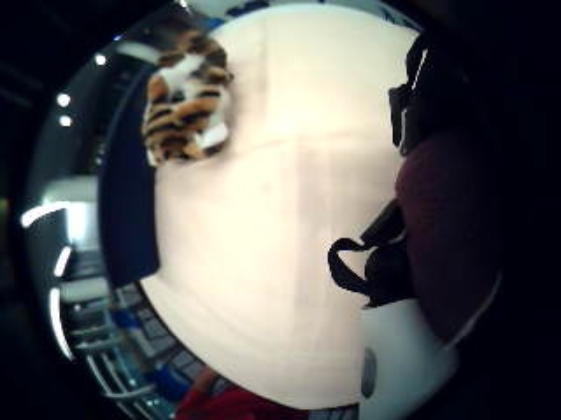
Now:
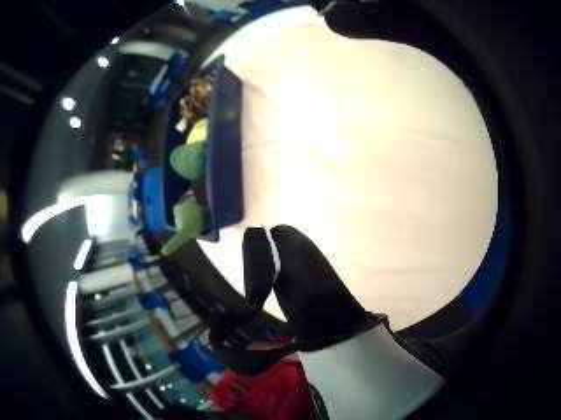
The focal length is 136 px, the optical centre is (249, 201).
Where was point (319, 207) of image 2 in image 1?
[235, 286]
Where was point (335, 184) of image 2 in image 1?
[258, 258]
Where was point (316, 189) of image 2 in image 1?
[229, 259]
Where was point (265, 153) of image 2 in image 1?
[175, 190]
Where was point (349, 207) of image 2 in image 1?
[282, 297]
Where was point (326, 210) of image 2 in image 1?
[246, 293]
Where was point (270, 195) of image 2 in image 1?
[180, 251]
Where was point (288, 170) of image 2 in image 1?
[195, 221]
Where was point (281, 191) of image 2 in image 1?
[190, 250]
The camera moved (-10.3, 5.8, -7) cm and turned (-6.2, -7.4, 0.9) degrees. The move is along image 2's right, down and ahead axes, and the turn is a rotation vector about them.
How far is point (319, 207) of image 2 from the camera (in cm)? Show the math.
Same point in image 1: (235, 286)
Lens distortion: too large to triangulate
Estimated depth ≈ 19.2 cm
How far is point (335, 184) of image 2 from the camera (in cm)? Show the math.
Same point in image 1: (258, 258)
Lens distortion: too large to triangulate
Estimated depth ≈ 17.6 cm
